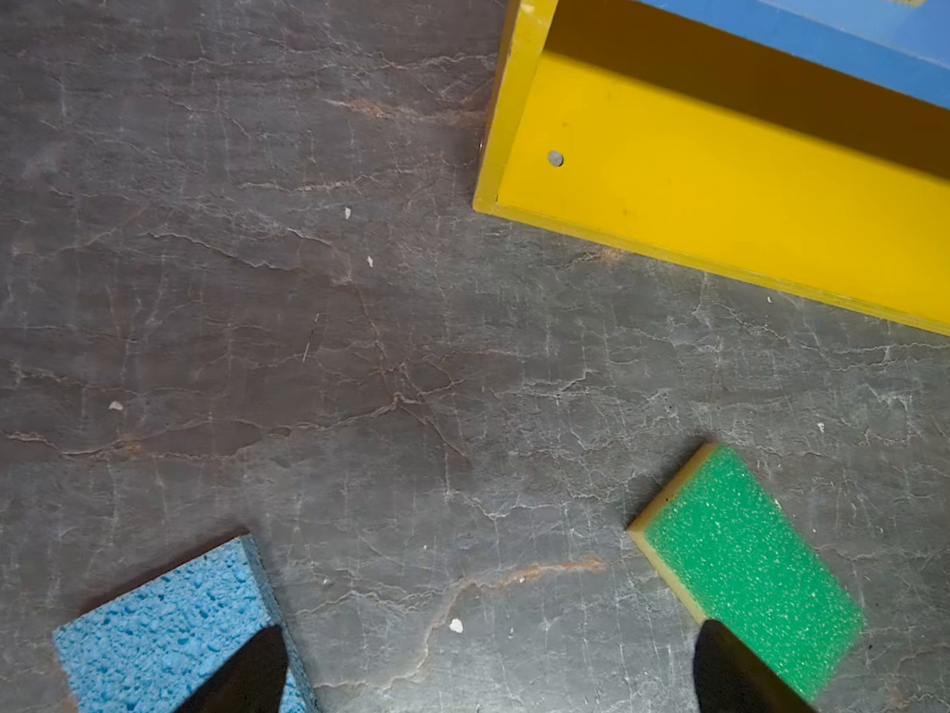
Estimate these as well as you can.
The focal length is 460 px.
(1) Does the bright green sponge @ <716, 535> stretch wider than 20 centimetres? Write 1 for yes and 0 for no.
Solution: 0
